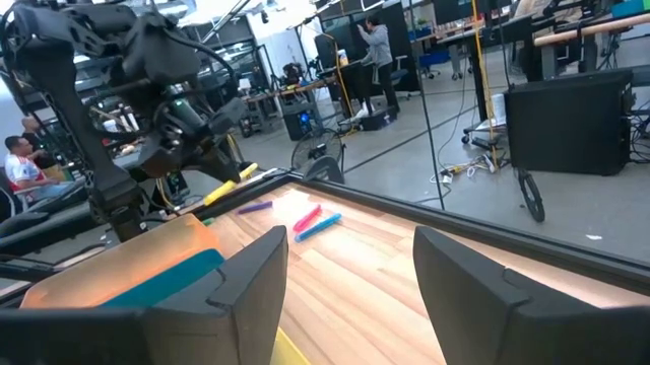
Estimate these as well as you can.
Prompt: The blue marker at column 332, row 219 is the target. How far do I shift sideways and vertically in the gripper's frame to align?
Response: Right 6 mm and down 192 mm.

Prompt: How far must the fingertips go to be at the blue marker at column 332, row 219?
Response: 442 mm.

